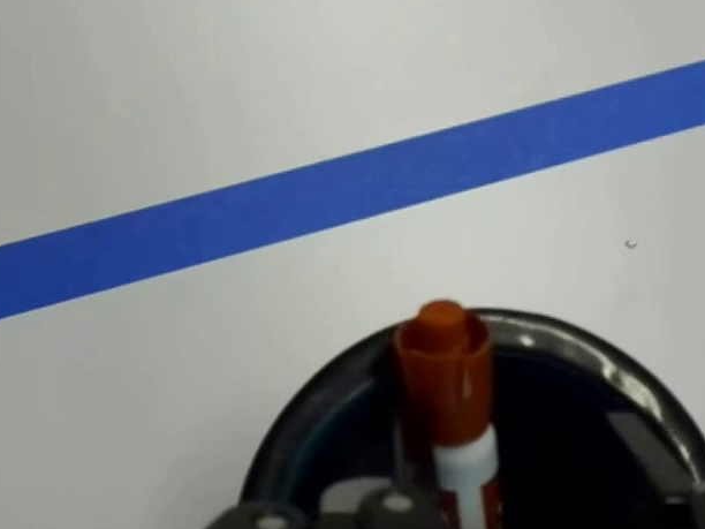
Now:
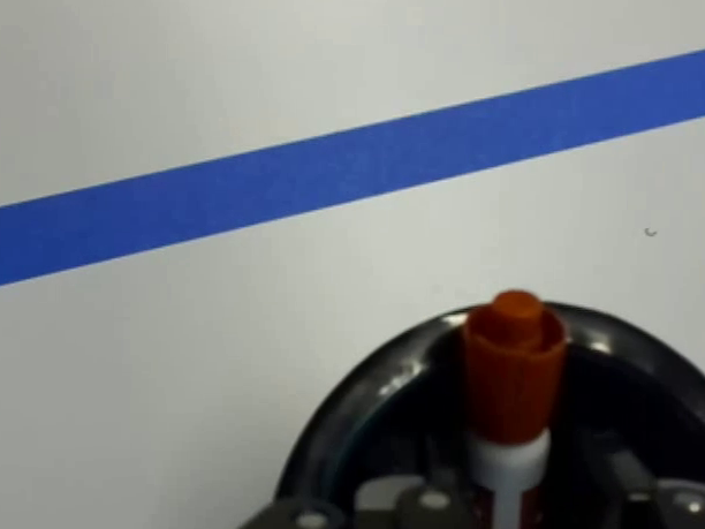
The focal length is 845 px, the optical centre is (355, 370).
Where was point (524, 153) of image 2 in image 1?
[505, 174]
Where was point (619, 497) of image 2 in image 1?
on the gripper
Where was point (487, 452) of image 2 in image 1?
[438, 452]
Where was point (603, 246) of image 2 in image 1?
[584, 259]
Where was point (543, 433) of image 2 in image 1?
[487, 430]
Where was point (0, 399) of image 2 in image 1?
[11, 421]
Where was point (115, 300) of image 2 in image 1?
[117, 326]
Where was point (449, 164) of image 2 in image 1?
[432, 187]
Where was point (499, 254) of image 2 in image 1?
[483, 272]
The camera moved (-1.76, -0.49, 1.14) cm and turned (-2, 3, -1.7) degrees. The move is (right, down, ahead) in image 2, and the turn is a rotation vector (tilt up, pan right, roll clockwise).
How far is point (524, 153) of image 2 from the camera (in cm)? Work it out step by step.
Match in image 1: (505, 174)
Lens distortion: small
Without the rotation = (505, 174) rotated by (2, -3, 1.7) degrees = (467, 148)
Shift in x = 467 - 524 = -57 px
Pixels from centre = 467 - 355 = 112 px
Depth = (focal length · move right - pixels from centre · move ahead) / shift = (845 · (-1.76) - 112 · 1.14) / (-57) = (-1487.2 - 127.68) / (-57) = -1614.88 / (-57) = 28.3 cm
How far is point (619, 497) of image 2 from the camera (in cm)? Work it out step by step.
Match in image 1: it moves with the camera, so can't triangulate
Depth by eye ≈ 14.1 cm
